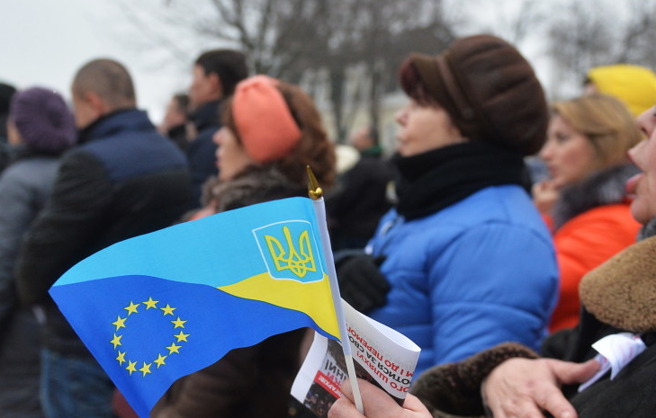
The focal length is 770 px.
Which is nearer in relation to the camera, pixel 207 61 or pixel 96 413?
pixel 96 413

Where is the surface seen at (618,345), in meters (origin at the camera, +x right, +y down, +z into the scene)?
(0.49, 0.23, 1.28)

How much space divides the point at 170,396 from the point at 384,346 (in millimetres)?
1885

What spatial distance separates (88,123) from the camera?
135 inches

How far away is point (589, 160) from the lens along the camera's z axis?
121 inches

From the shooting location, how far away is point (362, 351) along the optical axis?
3.55 ft

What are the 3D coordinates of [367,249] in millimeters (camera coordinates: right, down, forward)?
(136, 139, 2611)

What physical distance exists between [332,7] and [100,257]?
20.6 m

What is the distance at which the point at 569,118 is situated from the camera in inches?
123

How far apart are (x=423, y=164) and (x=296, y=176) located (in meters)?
0.71

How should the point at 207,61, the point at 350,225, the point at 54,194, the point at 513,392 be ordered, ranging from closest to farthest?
1. the point at 513,392
2. the point at 54,194
3. the point at 207,61
4. the point at 350,225

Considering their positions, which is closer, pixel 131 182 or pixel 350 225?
pixel 131 182

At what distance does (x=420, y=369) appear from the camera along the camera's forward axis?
2170 mm

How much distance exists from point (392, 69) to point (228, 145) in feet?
67.9

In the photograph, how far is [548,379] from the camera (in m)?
1.40

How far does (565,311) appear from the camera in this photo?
263 cm

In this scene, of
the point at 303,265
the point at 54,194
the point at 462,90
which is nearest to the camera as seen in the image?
the point at 303,265

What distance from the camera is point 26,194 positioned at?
3.78 metres

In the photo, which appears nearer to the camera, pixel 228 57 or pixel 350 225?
pixel 228 57

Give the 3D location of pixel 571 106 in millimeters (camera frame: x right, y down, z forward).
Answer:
(1010, -424, 3174)

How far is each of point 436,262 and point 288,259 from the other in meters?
1.12

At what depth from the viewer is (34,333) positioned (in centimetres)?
397

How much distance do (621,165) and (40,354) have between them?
2979 millimetres
